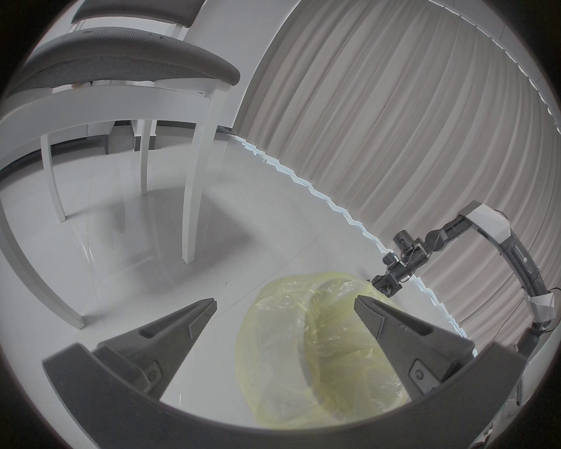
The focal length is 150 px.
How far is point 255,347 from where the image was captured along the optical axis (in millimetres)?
130

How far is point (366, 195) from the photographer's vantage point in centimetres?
114.8

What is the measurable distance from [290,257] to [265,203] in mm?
361

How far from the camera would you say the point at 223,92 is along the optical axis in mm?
167

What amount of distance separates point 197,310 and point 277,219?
684mm

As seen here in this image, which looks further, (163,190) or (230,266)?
(163,190)

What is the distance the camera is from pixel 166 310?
26.3cm

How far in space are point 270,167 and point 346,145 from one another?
0.70m

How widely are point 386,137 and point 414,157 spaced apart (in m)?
0.27

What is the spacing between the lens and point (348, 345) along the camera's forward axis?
0.24 metres

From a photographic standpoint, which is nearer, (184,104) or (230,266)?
(184,104)

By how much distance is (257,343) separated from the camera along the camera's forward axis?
0.431 ft

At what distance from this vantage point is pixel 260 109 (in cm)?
143.6

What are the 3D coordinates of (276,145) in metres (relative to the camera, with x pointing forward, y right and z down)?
(1.477, -0.043, -0.841)

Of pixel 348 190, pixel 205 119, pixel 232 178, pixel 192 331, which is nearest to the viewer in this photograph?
pixel 192 331

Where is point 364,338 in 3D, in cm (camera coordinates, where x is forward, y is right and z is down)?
(22.5, 16.1, 21.8)

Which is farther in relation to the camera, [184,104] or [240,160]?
[240,160]

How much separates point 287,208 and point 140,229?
0.71 meters

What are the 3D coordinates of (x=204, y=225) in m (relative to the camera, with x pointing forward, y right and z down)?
(0.511, -0.273, 0.000)

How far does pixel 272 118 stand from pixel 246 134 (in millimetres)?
430

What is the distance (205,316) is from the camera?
0.254 ft

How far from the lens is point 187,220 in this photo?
29.2 cm

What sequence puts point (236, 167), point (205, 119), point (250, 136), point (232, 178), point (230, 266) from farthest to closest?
point (250, 136)
point (236, 167)
point (232, 178)
point (230, 266)
point (205, 119)
